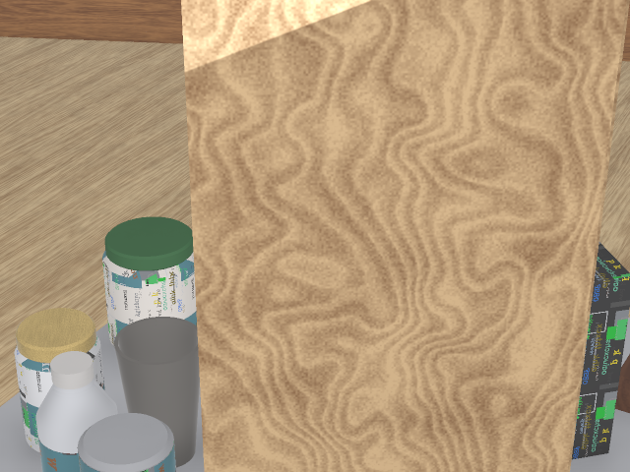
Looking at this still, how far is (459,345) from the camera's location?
2.627 feet

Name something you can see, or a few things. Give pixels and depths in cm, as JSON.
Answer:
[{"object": "bottle", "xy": [70, 410], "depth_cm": 89.2}]

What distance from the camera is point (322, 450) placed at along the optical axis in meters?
0.832

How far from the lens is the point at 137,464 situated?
834 mm

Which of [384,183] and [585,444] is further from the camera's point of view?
[585,444]

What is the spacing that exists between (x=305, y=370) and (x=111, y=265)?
37.6 cm

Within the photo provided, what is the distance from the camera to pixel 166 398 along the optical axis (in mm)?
978

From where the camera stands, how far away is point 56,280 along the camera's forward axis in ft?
8.718

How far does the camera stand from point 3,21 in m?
4.004

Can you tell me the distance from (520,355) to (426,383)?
0.063 meters

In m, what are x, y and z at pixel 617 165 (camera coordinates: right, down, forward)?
(0.772, -0.179, 3.178)

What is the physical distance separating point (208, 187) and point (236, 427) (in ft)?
0.577

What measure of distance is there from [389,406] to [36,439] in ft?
1.143

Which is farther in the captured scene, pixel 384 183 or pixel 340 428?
pixel 340 428

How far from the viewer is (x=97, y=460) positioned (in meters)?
0.836

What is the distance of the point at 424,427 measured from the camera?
829 millimetres

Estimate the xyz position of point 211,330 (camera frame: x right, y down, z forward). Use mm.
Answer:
(-65, 59, 780)

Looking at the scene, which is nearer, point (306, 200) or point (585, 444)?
point (306, 200)
